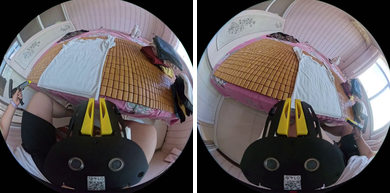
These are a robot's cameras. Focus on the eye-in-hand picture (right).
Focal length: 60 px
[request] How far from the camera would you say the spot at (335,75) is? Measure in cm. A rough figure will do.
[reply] Its depth is about 109 centimeters.
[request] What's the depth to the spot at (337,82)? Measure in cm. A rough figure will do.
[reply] About 92 centimeters from the camera.
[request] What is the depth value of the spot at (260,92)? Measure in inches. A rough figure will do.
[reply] The depth is 12 inches.
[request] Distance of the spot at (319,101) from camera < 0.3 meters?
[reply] No.
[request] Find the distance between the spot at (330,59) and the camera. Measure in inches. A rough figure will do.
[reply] Around 79 inches.
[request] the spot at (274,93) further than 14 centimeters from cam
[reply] Yes.
